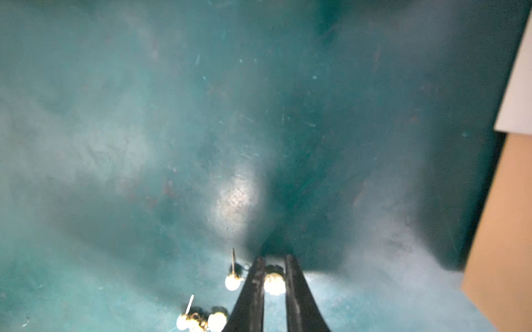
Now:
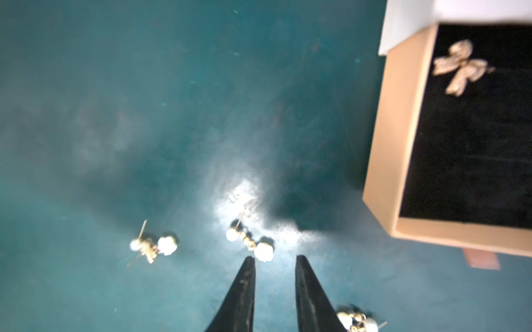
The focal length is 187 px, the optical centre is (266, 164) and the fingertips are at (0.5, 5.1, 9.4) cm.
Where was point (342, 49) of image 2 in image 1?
[446, 120]
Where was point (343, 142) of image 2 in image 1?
[438, 219]
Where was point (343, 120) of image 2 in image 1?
[440, 199]
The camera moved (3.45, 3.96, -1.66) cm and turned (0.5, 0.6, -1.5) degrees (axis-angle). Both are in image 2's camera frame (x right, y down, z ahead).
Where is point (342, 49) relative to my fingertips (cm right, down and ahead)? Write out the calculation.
Same point in image 1: (446, 120)
Lens distortion: small
Corrected for the turn = (446, 120) rotated by (-0.5, -0.6, 1.5) degrees = (443, 127)
Parallax in x = 443 − 342 = 101 px
Pixels from centre = 443 − 266 = 177 px
Depth = (focal length × move right − pixels from centre × move ahead) ÷ parallax = (187 × 3.45 − 177 × (-1.66)) ÷ 101 = (645.15 − (-293.82)) ÷ 101 = 938.97 ÷ 101 = 9.3 cm
Right of the camera ≈ 3.8 cm
Down from the camera ≈ -5.4 cm
Offset = (right, down, depth) − fingertips = (3.8, -5.4, 9.3) − (0.5, 5.1, 9.4) = (3.3, -10.5, -0.1) cm
Would closing now pinch that exact spot? no
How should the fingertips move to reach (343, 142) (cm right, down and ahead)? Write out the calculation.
Same point in image 1: (438, 219)
Lens distortion: small
Corrected for the turn = (438, 219) rotated by (-0.5, -0.6, 1.5) degrees = (433, 225)
Parallax in x = 433 − 343 = 90 px
Pixels from centre = 433 − 266 = 167 px
Depth = (focal length × move right − pixels from centre × move ahead) ÷ parallax = (187 × 3.45 − 167 × (-1.66)) ÷ 90 = (645.15 − (-277.22)) ÷ 90 = 922.37 ÷ 90 = 10.2 cm
Right of the camera = (x − centre x) × depth ÷ focal length = (343 − 266) × 10.2 ÷ 187 = 4.2 cm
Down from the camera = (y − centre y) × depth ÷ focal length = (142 − 164) × 10.2 ÷ 187 = -1.2 cm
Offset = (right, down, depth) − fingertips = (4.2, -1.2, 10.2) − (0.5, 5.1, 9.4) = (3.7, -6.3, 0.8) cm
Would closing now pinch that exact spot? no
